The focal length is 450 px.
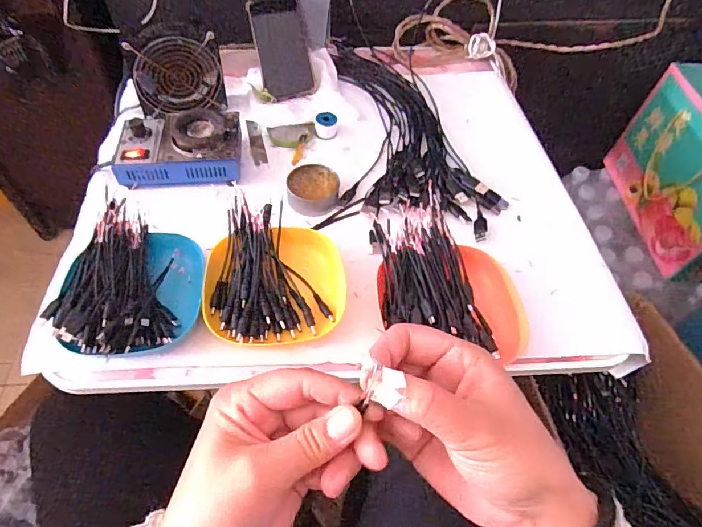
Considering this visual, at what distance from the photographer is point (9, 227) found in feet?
3.82

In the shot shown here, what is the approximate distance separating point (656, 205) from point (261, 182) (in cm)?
76.2

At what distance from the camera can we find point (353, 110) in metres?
0.65

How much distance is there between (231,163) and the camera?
0.53 metres

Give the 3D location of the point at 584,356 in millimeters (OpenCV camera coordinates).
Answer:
(230, 92, 462)

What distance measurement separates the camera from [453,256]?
1.566ft

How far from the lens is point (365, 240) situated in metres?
0.52

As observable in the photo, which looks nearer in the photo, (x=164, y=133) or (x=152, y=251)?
(x=152, y=251)

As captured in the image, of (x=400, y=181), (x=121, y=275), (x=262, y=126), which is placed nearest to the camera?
(x=121, y=275)

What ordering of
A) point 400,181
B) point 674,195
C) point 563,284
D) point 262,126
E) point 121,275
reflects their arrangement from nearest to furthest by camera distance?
point 121,275 → point 563,284 → point 400,181 → point 262,126 → point 674,195

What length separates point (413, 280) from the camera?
444 mm

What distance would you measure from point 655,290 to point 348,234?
66.9cm

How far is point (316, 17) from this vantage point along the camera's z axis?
2.275 ft

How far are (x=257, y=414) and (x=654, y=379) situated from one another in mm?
759

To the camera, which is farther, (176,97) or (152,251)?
(176,97)

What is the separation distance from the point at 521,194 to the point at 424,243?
0.18 metres

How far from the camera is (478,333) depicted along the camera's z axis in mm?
438

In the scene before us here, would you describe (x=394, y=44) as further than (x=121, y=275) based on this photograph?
Yes

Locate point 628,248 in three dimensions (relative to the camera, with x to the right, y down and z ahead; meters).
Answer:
(0.538, -0.028, 0.915)

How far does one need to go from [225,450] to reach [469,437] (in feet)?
0.39

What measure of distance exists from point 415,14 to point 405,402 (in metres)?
0.69

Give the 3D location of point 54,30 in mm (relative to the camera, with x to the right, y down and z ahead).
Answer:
(-499, -393, 715)

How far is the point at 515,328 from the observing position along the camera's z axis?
0.45 metres
